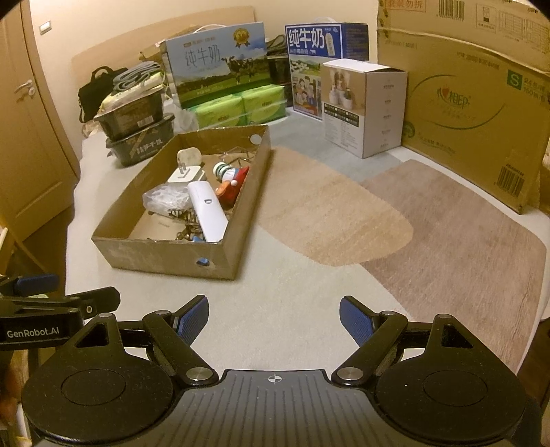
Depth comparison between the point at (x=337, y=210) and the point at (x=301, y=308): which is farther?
the point at (x=337, y=210)
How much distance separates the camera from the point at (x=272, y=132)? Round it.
approximately 61 centimeters
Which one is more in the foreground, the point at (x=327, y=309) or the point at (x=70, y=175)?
the point at (x=327, y=309)
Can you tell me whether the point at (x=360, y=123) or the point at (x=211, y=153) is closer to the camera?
the point at (x=360, y=123)
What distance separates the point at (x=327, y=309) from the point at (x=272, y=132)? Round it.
approximately 49 centimeters
